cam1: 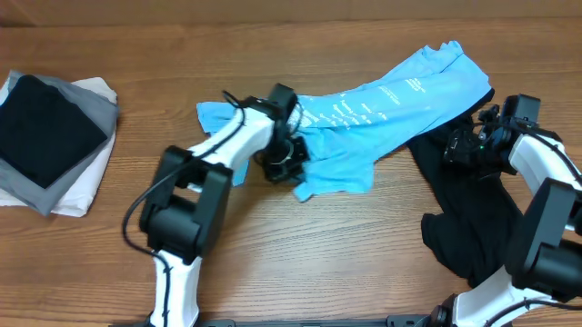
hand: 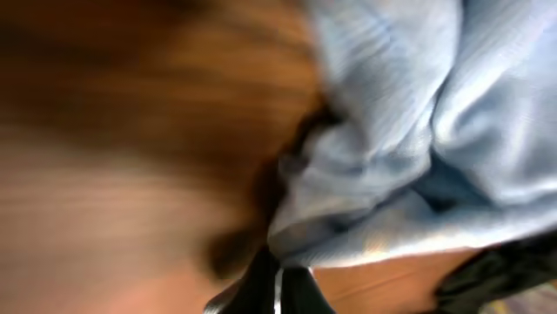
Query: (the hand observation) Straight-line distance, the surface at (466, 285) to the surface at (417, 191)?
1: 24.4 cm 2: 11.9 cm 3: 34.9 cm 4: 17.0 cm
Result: 1: 24.4 cm
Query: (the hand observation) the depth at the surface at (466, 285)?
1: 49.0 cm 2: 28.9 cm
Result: 2: 28.9 cm
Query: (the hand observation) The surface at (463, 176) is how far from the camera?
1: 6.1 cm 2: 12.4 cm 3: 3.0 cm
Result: 2: 12.4 cm
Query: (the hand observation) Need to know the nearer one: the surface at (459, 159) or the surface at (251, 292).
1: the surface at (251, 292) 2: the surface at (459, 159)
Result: 1: the surface at (251, 292)
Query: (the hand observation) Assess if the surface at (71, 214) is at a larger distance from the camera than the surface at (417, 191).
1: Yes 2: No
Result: 2: No
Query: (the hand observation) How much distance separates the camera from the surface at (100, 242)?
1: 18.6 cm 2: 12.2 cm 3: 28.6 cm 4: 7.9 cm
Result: 4: 7.9 cm
